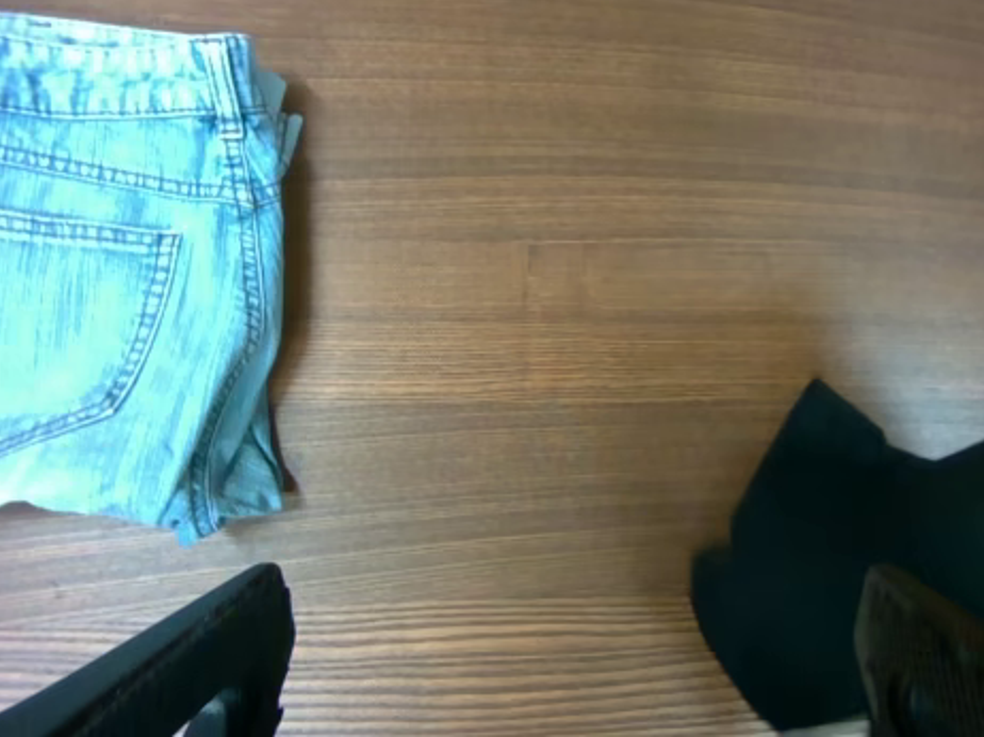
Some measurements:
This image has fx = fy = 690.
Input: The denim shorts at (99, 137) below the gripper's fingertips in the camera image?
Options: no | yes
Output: no
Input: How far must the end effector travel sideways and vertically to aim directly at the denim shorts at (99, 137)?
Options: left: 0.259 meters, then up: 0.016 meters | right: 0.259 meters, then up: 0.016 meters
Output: left: 0.259 meters, then up: 0.016 meters
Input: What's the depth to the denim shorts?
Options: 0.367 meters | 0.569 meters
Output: 0.367 meters
